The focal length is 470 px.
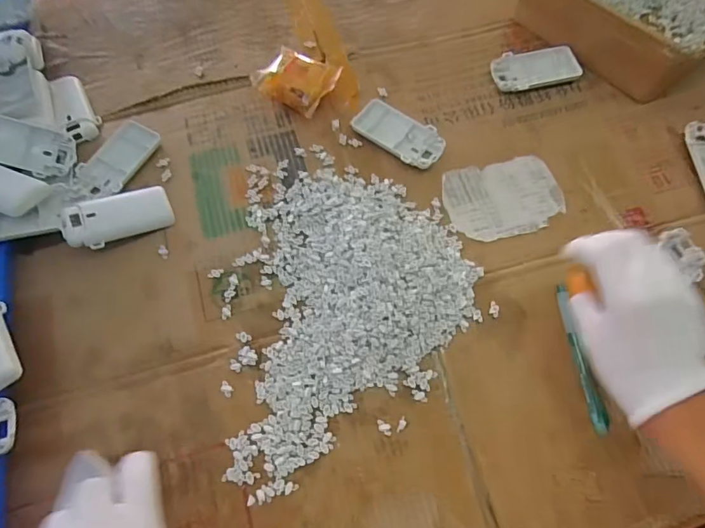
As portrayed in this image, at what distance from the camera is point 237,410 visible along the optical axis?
394 millimetres

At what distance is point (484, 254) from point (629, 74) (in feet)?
0.844

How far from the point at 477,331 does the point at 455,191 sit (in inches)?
5.70

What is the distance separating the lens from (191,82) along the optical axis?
533mm

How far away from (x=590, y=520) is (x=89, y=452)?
393 mm

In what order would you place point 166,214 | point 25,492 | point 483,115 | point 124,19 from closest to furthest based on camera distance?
point 25,492, point 166,214, point 483,115, point 124,19

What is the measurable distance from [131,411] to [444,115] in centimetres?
41.8

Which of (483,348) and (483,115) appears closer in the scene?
(483,348)

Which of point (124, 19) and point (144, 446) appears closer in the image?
point (144, 446)

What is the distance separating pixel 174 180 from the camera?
0.476 metres

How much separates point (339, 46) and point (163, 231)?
0.291 metres

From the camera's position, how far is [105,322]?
423mm

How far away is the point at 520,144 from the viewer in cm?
49.7

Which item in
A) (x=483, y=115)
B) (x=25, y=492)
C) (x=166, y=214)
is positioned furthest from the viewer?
(x=483, y=115)

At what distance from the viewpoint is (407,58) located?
54.4 cm

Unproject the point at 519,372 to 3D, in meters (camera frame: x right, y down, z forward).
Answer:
(0.144, 0.094, 0.406)

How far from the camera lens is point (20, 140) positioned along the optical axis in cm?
46.2

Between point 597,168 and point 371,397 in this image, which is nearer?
point 371,397

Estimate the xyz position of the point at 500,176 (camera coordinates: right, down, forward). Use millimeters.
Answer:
(150, -90, 480)

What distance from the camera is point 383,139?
490 mm

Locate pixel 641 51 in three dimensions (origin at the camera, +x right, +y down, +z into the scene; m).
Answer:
(0.291, -0.215, 0.475)

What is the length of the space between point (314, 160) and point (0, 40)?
1.067 ft

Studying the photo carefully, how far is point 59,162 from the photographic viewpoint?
47.5 centimetres
